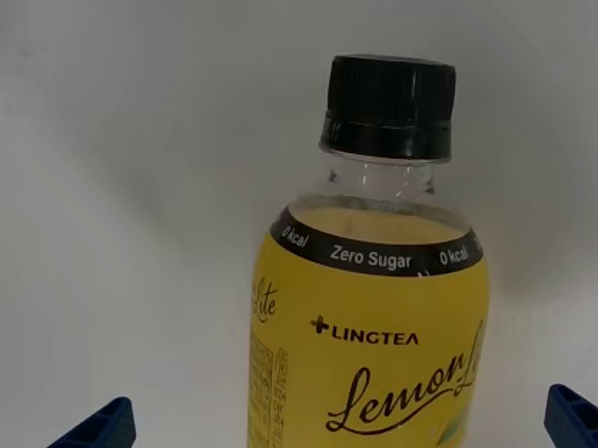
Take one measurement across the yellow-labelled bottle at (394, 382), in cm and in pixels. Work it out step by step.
True size ≈ 5.8 cm
Endpoints: (249, 376), (474, 386)
Size in pixels = √((474 − 249)² + (386 − 376)²) = 225 px
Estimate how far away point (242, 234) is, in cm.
19.5
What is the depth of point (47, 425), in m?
0.25
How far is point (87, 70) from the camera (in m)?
0.19
